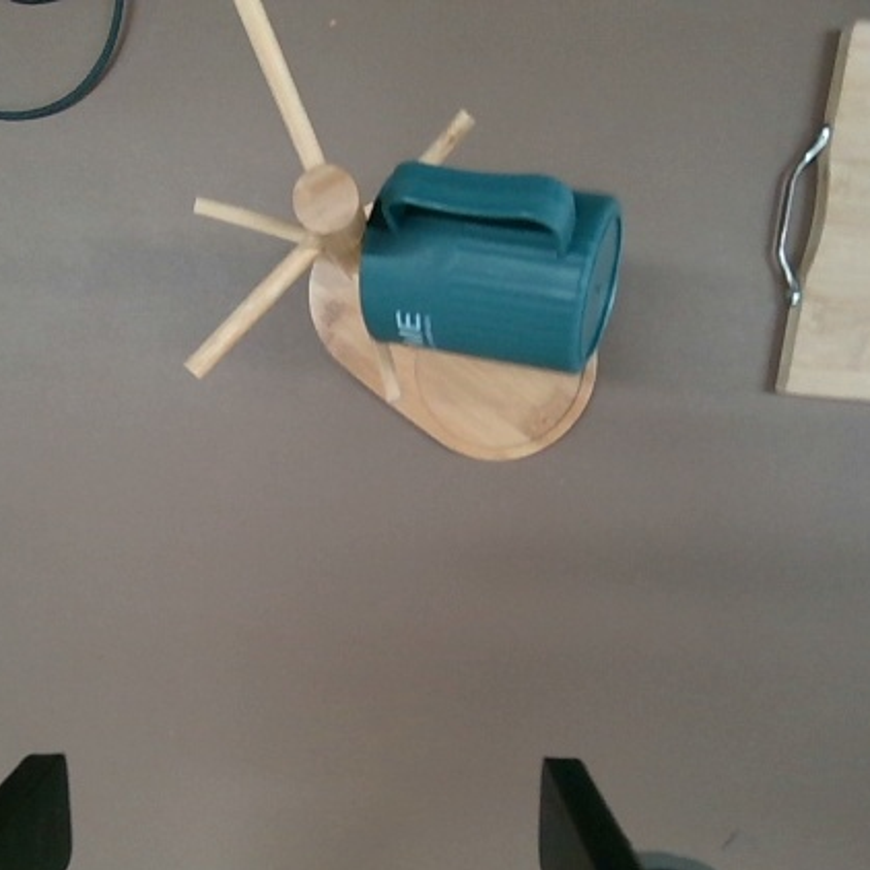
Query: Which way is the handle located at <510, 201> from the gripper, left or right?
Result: Right.
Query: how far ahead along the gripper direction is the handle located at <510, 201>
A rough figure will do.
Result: 155mm.
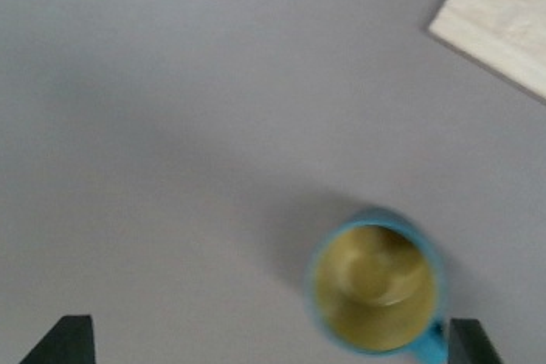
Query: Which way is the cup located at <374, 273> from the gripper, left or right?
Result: Right.
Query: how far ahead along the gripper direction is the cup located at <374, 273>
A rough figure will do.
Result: 283mm.
